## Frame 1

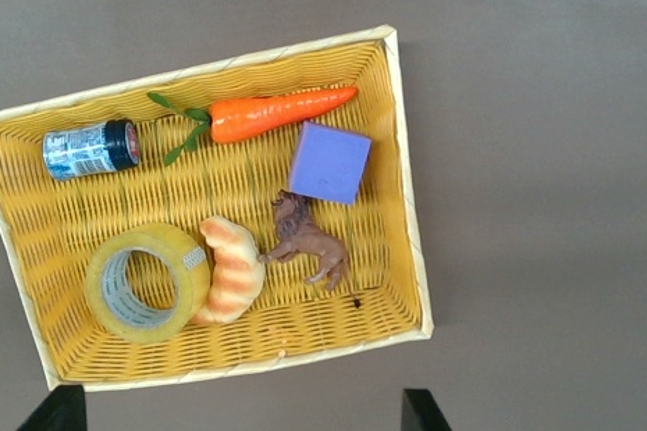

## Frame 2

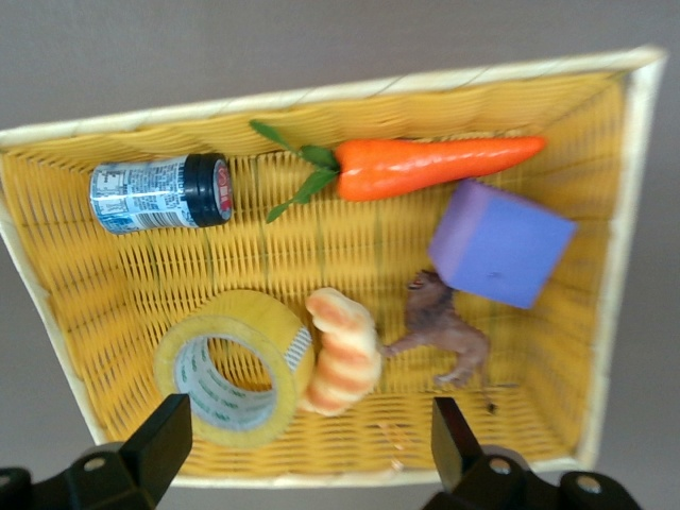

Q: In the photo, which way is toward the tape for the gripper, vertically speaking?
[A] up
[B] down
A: [B]
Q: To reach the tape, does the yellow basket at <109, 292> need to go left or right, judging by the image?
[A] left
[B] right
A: [B]
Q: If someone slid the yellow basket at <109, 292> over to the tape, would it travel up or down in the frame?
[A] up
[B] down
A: [B]
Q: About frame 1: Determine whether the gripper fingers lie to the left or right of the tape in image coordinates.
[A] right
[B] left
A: [A]
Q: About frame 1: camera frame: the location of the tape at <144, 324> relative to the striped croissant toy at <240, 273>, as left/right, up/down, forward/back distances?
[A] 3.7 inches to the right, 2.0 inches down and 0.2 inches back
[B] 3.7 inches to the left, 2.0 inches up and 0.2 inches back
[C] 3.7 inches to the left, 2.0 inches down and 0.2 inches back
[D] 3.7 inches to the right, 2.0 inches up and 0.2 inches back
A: [C]
